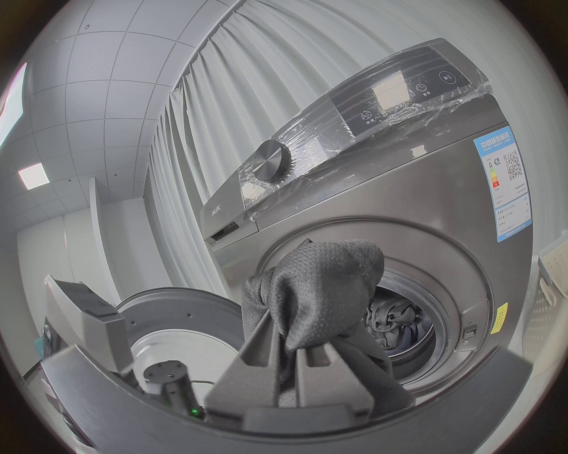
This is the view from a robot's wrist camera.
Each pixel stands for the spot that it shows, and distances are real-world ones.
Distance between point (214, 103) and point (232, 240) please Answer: 135.7 cm
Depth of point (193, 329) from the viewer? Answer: 25.2 cm
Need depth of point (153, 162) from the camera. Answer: 203.8 cm
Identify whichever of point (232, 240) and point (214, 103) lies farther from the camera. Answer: point (214, 103)
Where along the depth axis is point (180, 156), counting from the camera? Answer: 129.3 cm
